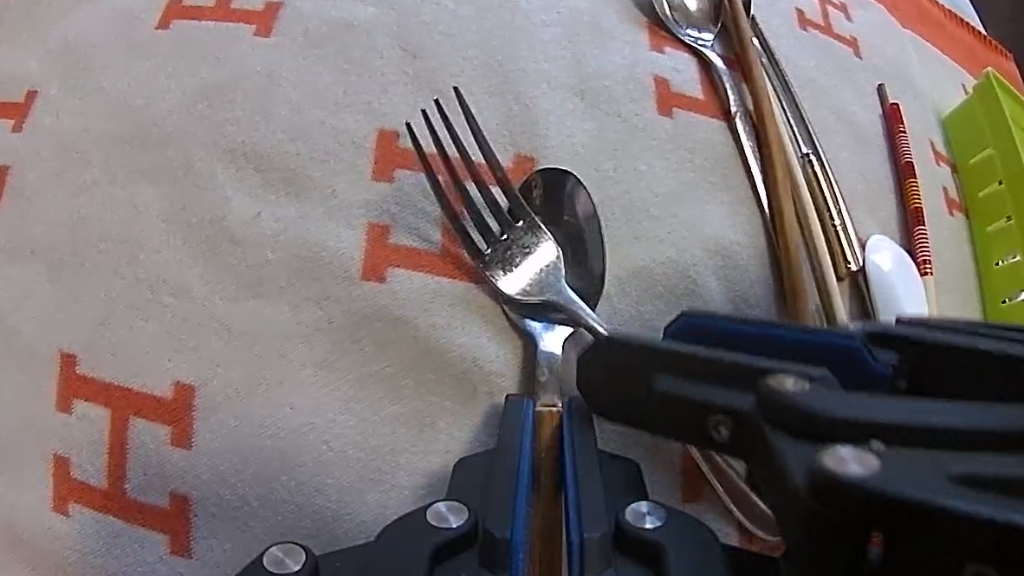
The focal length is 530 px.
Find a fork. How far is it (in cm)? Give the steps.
Position in the image: (512, 250)
Endpoints: (465, 251), (530, 209)
Size in pixels = √((530 − 465)² + (251 − 209)²) = 77 px
Real size ≈ 2.0 cm
Distance from the camera = focal length × real size / size in pixels = 530 × 2.0 / 77 = 13.8 cm
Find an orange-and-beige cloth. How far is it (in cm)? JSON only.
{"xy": [184, 325], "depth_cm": 10.5}
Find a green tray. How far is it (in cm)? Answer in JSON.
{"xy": [1003, 203], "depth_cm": 19.1}
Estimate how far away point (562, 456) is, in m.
0.099
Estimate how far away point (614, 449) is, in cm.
12.8
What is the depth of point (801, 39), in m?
0.205
